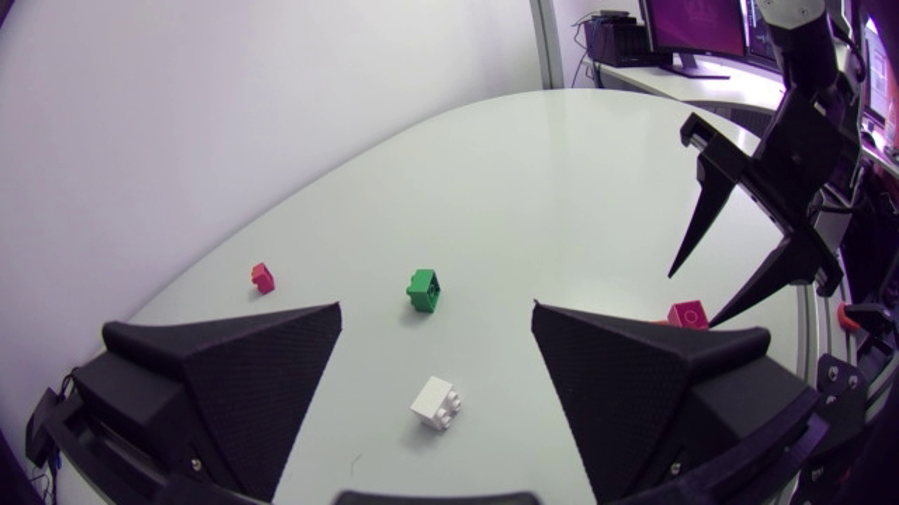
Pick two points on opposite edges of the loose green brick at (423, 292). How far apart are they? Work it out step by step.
Physical size ≈ 4.2 cm
Opposite edges: (423, 270), (423, 312)
Size in the image = 312 − 270 = 42 px
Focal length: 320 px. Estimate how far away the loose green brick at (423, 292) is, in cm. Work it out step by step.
Depth = focal length × physical size ÷ size in the image = 320 × 4.2 ÷ 42 = 32.0 cm
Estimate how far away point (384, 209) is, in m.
0.505
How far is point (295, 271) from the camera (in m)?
0.426
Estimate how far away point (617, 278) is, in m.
0.286
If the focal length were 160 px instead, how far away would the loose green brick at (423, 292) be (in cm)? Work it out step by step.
Depth = focal length × physical size ÷ size in the image = 160 × 4.2 ÷ 42 = 16.0 cm
